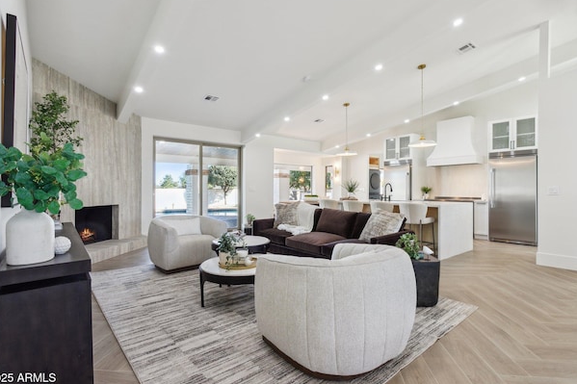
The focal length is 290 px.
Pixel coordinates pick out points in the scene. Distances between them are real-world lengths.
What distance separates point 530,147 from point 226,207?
7.17 m

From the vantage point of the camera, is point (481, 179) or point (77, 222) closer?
point (77, 222)

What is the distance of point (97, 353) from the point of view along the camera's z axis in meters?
2.16

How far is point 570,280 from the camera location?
3.73 metres

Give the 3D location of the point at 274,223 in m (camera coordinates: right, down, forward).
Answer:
(-0.27, 0.60, 5.47)

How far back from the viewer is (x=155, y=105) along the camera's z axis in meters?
5.83

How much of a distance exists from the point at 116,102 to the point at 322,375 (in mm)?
5904

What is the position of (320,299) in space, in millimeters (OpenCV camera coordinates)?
(180, 607, 1633)

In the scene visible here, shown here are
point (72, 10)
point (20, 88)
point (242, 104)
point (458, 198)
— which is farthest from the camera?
point (458, 198)

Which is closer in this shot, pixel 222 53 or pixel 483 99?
pixel 222 53

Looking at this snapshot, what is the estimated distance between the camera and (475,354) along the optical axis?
2083 millimetres

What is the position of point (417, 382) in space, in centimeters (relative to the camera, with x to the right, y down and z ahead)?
(80, 118, 178)

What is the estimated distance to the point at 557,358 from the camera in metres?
2.03

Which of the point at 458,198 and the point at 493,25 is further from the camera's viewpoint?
the point at 458,198

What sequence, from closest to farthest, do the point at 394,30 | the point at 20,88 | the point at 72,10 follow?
the point at 20,88
the point at 72,10
the point at 394,30

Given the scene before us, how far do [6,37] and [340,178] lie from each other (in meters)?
9.46

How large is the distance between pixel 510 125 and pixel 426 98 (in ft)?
6.19

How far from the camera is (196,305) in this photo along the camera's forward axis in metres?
2.95

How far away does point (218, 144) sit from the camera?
24.9ft

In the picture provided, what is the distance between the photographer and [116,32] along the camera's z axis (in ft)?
11.6

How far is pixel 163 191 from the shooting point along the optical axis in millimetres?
6659

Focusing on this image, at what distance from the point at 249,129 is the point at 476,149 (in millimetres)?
5698

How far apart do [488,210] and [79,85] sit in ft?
28.3
